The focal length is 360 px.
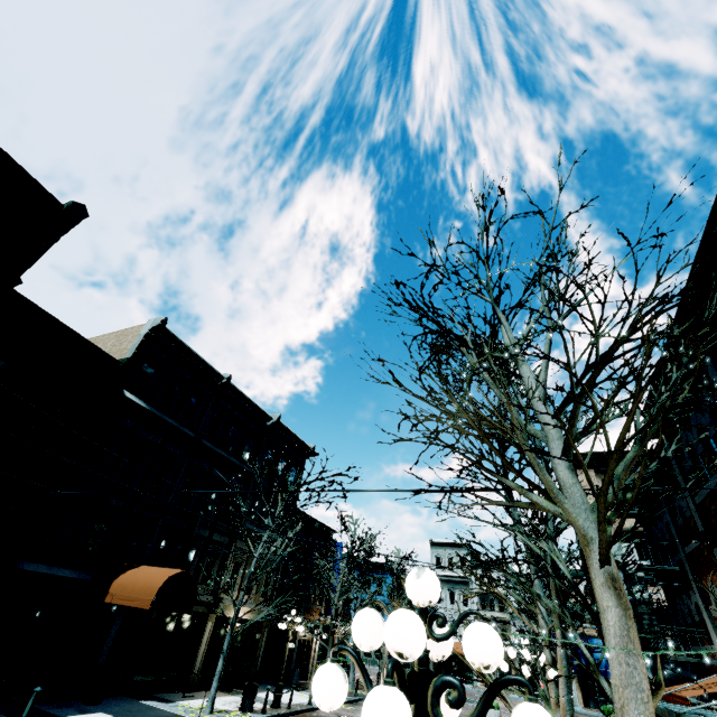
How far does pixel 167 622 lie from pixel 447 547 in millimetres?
40320

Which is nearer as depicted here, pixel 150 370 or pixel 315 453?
pixel 150 370

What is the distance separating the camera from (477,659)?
2139 millimetres

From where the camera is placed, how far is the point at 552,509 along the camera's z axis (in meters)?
4.14

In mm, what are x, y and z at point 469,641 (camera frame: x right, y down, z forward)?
(684, 1735, 2199)

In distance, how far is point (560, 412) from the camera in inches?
181

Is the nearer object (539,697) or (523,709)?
(523,709)

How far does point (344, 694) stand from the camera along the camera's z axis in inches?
92.9

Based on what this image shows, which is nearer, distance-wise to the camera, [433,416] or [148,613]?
[433,416]

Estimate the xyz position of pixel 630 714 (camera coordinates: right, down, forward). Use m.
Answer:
(2.21, 2.89, 2.91)

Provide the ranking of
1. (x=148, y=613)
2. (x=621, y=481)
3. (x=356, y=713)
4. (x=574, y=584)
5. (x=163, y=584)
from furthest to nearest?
1. (x=356, y=713)
2. (x=148, y=613)
3. (x=163, y=584)
4. (x=574, y=584)
5. (x=621, y=481)

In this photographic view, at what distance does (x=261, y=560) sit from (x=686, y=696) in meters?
20.2

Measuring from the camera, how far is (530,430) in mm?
4672

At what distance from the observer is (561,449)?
425cm

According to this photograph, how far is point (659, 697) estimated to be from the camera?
3.43 m

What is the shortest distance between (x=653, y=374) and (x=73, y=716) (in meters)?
18.2

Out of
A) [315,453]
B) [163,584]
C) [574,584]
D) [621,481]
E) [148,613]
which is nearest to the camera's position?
[621,481]

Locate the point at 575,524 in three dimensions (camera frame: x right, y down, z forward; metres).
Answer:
(2.27, 1.74, 3.75)

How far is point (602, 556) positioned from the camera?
11.5ft

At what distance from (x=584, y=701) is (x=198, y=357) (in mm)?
48843

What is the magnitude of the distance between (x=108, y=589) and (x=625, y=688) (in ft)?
53.1

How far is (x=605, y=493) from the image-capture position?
3.49m

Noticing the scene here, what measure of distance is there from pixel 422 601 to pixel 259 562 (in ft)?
76.3
